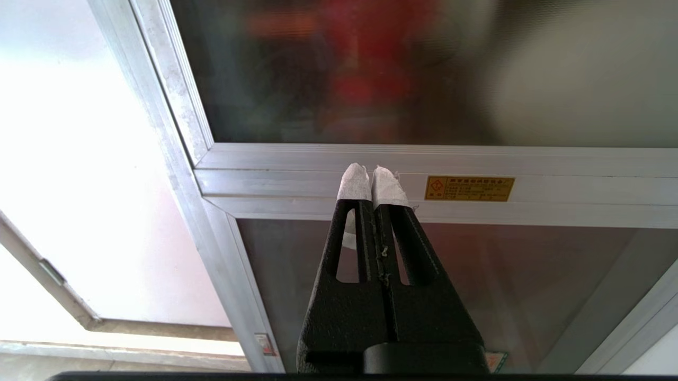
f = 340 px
Which of the surface at <36, 274> and the silver crossbar at <556, 161> is the camera farther from?
a) the surface at <36, 274> b) the silver crossbar at <556, 161>
Answer: a)
Range to the yellow label at <468, 189>?
a) 820 mm b) 544 mm c) 361 mm
Answer: c)
Tell me the depth offset from the surface at <403, 26> to the surface at <74, 219>.
a) 497 mm b) 888 mm c) 278 mm d) 155 mm
Answer: a)
Work out which of the surface at <206, 35> and the surface at <295, 178> is closer to the camera.
a) the surface at <206, 35> b) the surface at <295, 178>
Answer: a)
